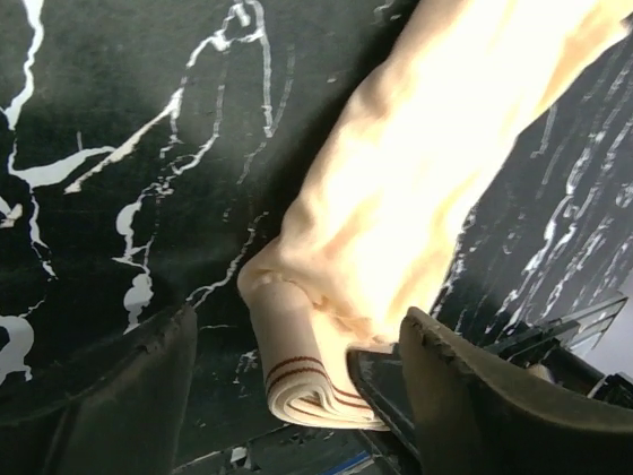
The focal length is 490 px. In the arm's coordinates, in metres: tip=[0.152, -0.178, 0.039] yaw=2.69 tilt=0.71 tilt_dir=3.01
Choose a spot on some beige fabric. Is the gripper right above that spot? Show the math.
Beige fabric: pixel (503, 36)
Where the gripper would land: (267, 288)
Offset right in the picture: about 0.096 m
Offset up in the picture: about 0.064 m
Picture right, in the arm's axes = (cos(yaw), sin(yaw)) = (cos(2.69), sin(2.69)) = (-0.900, 0.436)
Picture up, in the arm's axes = (-sin(yaw), cos(yaw)) = (-0.436, -0.900)
Move = offset right * picture right + offset up * picture up = 0.096 * (-0.900, 0.436) + 0.064 * (-0.436, -0.900) = (-0.114, -0.016) m
New position = tip + move = (0.152, -0.178) + (-0.114, -0.016) = (0.038, -0.194) m
Distance to move = sqrt((-0.114)^2 + (-0.016)^2) = 0.115 m
Lined up (within 0.02 m)? 0.115 >= 0.02, so no
